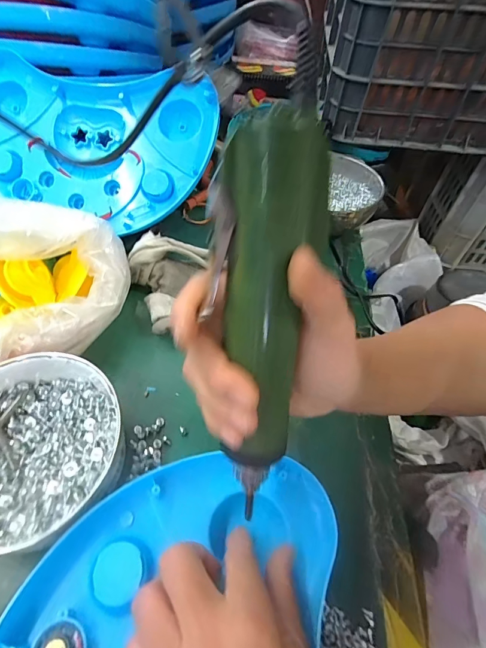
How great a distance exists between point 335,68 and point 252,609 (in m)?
0.629

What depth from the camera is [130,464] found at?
312mm

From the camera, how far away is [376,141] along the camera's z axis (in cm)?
57.5

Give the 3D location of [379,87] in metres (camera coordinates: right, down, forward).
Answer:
(0.190, -0.336, 0.512)

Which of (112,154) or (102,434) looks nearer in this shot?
(102,434)

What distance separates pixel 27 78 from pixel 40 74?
0.027 m

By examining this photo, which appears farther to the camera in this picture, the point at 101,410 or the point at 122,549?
the point at 101,410

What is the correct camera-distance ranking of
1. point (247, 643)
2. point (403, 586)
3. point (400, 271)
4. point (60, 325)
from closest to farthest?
point (247, 643), point (403, 586), point (60, 325), point (400, 271)

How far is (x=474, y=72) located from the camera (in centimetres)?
48.4

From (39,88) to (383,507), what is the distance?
595 mm

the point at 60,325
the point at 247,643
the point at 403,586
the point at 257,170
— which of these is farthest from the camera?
the point at 60,325

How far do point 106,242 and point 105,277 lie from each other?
0.037m

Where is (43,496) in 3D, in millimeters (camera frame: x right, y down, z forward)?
(-156, 133, 280)

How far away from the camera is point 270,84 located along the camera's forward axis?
2.120ft

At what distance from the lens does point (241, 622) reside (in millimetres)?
188

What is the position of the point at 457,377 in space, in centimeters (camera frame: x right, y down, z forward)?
(16.2, 3.9, 29.0)

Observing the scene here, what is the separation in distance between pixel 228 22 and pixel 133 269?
28.3 cm

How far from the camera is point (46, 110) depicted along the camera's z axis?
1.438ft

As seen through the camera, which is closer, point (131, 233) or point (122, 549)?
point (122, 549)

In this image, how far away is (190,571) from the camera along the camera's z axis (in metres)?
0.211

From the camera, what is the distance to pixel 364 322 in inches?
17.13

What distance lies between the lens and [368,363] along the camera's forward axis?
0.242 metres

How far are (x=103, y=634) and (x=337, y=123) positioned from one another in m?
0.655
